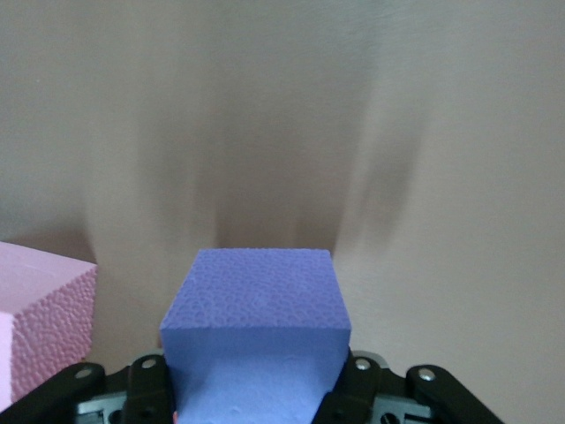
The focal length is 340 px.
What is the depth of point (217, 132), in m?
0.180
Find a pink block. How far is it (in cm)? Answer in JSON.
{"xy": [46, 287], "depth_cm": 17.0}
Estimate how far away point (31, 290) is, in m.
0.165
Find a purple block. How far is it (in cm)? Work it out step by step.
Location: (256, 327)
Opposite edges: (161, 336), (349, 336)
Size in pixels = 349 − 161 = 188 px
Physical size ≈ 5.8 cm
Depth = focal length × physical size / size in pixels = 340 × 5.8 / 188 = 10.5 cm
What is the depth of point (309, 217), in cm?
18.7
